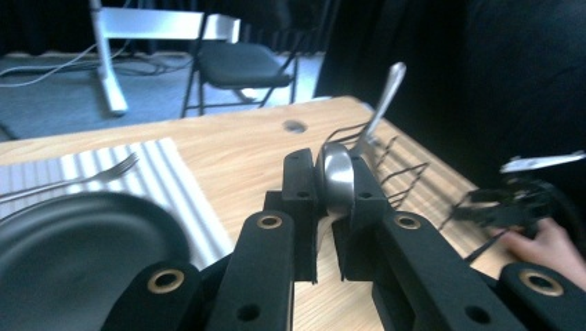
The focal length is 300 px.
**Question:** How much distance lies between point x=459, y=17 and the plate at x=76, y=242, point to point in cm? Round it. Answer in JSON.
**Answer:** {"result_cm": 155}

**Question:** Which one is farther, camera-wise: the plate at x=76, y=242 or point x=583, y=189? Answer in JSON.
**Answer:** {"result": "point x=583, y=189"}

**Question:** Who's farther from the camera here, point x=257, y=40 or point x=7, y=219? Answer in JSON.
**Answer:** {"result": "point x=257, y=40"}

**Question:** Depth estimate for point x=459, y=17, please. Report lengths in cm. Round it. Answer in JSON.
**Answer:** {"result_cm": 130}

